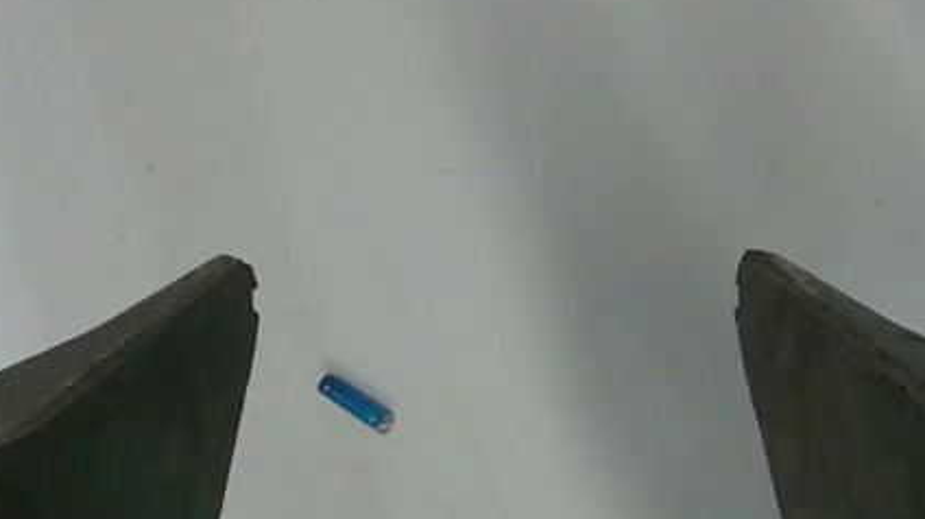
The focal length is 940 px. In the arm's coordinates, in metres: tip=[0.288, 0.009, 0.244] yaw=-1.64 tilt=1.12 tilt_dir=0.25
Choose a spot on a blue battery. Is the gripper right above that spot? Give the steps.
Blue battery: at (358, 404)
Spot straight below the gripper: (849, 282)
Offset right in the image ≈ -0.227 m
Offset up in the image ≈ -0.057 m
Image right, in the arm's axes = (cos(yaw), sin(yaw)) = (cos(-1.64), sin(-1.64)) = (-0.069, -0.998)
Image up, in the arm's axes = (-sin(yaw), cos(yaw)) = (0.998, -0.069)
Move = offset right × image right + offset up × image up = -0.227 × (-0.069, -0.998) + (-0.057) × (0.998, -0.069) = (-0.041, 0.230) m
New position = tip + move = (0.288, 0.009) + (-0.041, 0.230) = (0.247, 0.239) m
Distance to move = √((-0.041)² + 0.230²) = 0.234 m
Lined up (within 0.02 m)? 0.234 ≥ 0.02, so no
